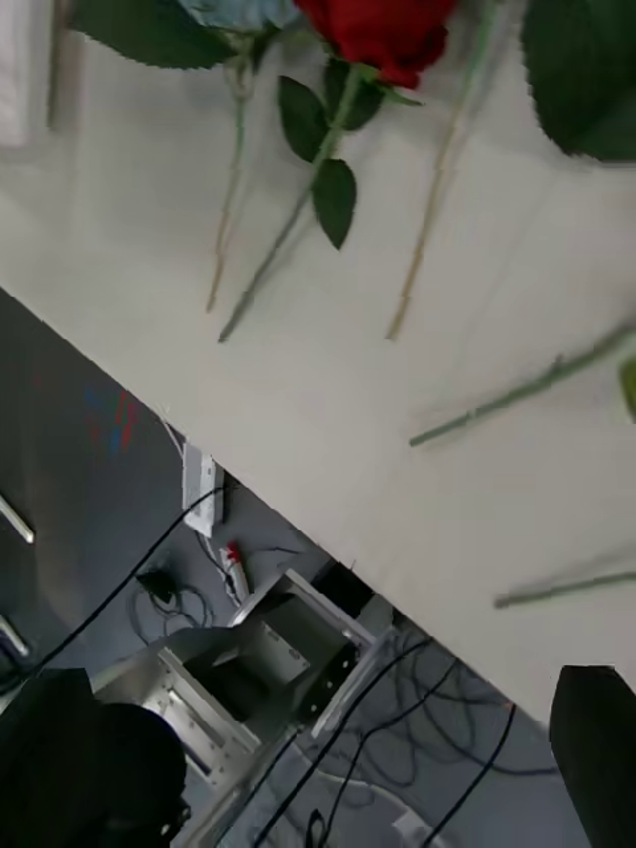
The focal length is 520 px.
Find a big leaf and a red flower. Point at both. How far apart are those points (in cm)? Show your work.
Big leaf: at (159, 33), depth ≈ 28.6 cm
Red flower: at (400, 43), depth ≈ 27.3 cm
Offset across the image ≈ 13.2 cm
Depth offset = 28.6 − 27.3 = 1.3 cm
Total distance = √(offset across the image² + depth offset²) = √(13.2² + 1.3²) = 13.3 cm
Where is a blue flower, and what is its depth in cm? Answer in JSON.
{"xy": [208, 13], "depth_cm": 31.7}
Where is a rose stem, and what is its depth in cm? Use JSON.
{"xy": [357, 74], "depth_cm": 30.6}
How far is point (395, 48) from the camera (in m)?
0.275
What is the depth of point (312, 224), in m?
0.390
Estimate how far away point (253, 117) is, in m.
0.393
